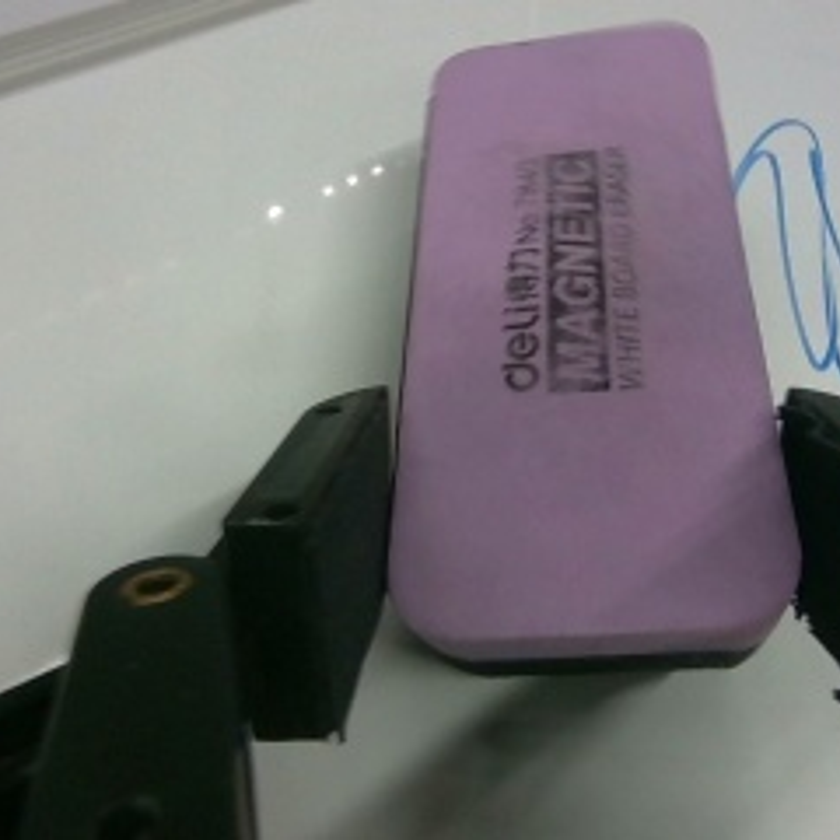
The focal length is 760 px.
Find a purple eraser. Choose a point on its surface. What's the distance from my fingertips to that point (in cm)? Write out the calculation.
Where the fingertips would meet: pixel (579, 471), depth ~ 11.4 cm
Purple eraser: pixel (593, 533), depth ~ 8.7 cm
Ahead = object depth - fingertip depth = 8.7 - 11.4 = -2.7 cm
Right of the fingertips ~ -0.1 cm
Down from the fingertips ~ 0.5 cm
Total distance = sqrt(ahead**2 + right**2 + down**2) = sqrt((-2.7)**2 + (-0.1)**2 + 0.5**2) = 2.7 cm
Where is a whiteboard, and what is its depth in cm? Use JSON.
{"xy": [89, 271], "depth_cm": 14.3}
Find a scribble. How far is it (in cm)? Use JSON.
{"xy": [838, 267], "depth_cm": 16.8}
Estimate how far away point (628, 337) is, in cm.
9.6
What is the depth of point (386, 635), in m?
0.118
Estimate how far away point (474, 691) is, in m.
0.116
